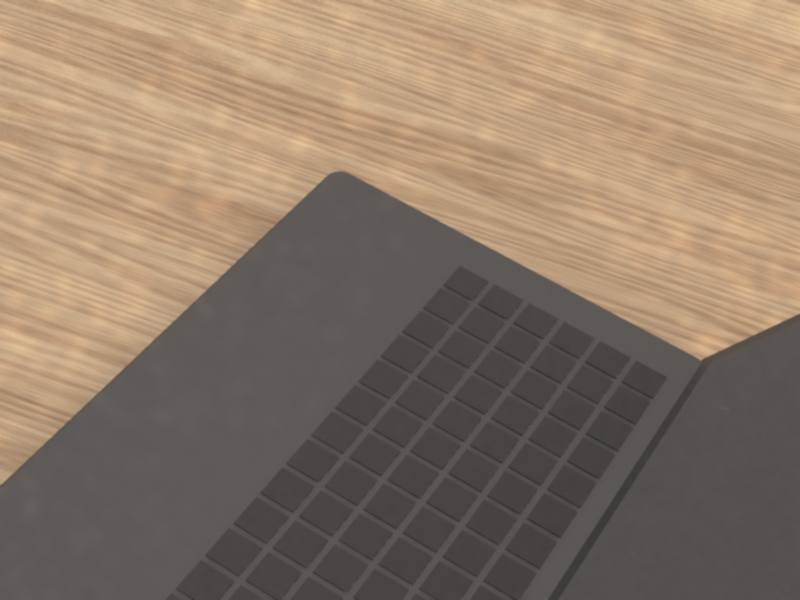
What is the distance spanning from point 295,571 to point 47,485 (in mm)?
105

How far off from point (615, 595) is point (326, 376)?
0.568 ft

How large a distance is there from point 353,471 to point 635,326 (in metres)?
0.167

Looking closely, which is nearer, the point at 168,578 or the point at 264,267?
the point at 168,578

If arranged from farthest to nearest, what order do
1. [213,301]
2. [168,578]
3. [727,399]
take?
[213,301]
[727,399]
[168,578]

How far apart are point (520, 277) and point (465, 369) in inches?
2.71

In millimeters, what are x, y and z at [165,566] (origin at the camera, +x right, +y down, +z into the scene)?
(-91, 103, 604)

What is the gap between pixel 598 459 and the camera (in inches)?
26.55

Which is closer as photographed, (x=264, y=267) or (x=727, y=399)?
(x=727, y=399)

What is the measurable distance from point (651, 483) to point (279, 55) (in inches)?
13.47

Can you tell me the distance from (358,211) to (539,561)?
21.1 centimetres

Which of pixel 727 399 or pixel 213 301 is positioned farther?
pixel 213 301

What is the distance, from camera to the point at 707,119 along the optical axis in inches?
34.46

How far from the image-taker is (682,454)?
64.4 cm

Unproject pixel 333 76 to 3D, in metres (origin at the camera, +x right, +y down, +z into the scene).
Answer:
(-0.036, -0.122, 0.848)

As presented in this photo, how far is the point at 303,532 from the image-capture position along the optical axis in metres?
0.624

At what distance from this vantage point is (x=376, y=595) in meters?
0.609

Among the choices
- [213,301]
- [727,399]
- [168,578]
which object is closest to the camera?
[168,578]

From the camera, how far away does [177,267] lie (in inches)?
28.78

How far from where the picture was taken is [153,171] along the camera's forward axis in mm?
773

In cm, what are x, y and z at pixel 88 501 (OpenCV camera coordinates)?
(-12.4, 8.0, 61.9)

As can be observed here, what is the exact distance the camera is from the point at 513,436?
67.6 centimetres

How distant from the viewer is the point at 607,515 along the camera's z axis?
0.650 m
